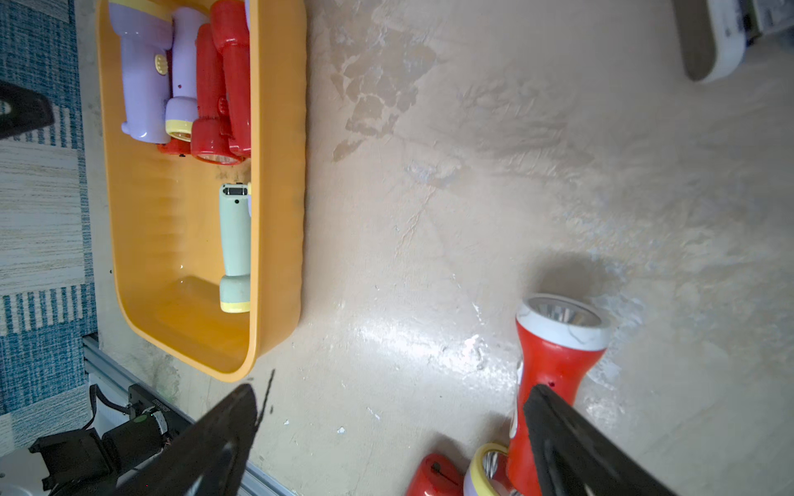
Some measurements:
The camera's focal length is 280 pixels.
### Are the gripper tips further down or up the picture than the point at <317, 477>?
In the picture, the gripper tips appear further up.

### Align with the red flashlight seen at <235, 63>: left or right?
In the photo, the red flashlight seen at <235, 63> is found to the left of the gripper.

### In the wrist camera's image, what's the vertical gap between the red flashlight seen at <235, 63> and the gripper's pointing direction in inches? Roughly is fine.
In the eye-in-hand camera, the up/down gap between the gripper's aim and the red flashlight seen at <235, 63> is 4 inches up.

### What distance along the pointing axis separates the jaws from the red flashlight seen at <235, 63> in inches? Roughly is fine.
The approach-axis offset between the TCP and the red flashlight seen at <235, 63> is 9 inches.

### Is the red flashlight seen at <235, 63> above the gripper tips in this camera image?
Yes.

